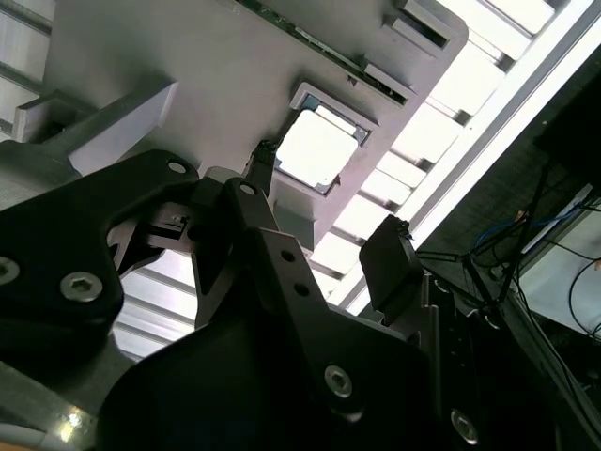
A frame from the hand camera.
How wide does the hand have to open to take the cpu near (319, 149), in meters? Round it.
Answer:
0.04 m or so.
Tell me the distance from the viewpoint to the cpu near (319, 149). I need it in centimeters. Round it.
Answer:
That's 24 cm.
